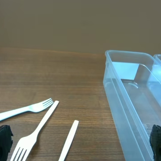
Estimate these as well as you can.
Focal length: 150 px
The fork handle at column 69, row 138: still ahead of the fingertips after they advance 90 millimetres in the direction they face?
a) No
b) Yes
b
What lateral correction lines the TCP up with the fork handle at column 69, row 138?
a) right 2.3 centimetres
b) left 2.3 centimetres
b
